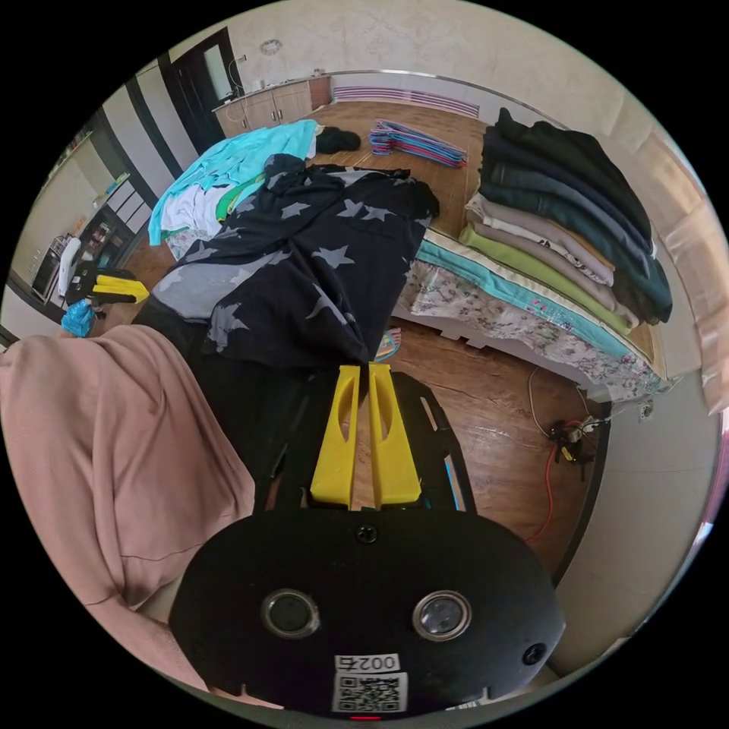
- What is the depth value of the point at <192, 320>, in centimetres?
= 31.4
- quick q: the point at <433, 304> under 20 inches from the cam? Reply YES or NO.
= NO
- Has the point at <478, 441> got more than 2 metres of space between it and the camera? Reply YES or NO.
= NO
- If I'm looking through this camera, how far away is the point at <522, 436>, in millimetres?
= 928
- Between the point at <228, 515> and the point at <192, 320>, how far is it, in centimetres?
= 34.2
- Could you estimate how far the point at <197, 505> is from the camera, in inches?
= 6.9
